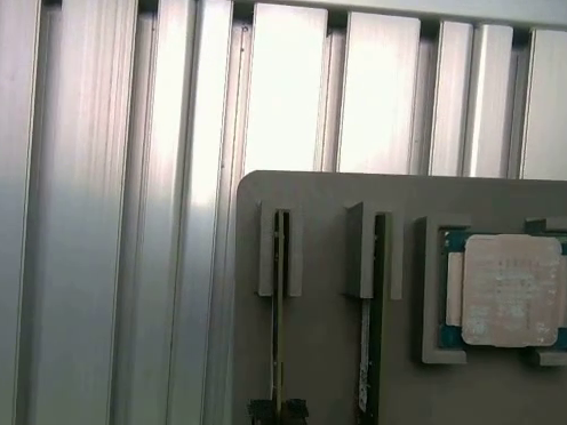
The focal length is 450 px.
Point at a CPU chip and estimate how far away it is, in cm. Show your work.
Position in the image: (511, 293)
Edge pixels: (504, 346), (509, 234)
Apparent span = √((509 − 504)² + (346 − 234)²) = 112 px
True span ≈ 4.3 cm
Depth = focal length × true span ÷ apparent span = 450 × 4.3 ÷ 112 = 17.3 cm
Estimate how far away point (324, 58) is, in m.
0.191
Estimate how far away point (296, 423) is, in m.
0.130
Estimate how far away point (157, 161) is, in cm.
18.9
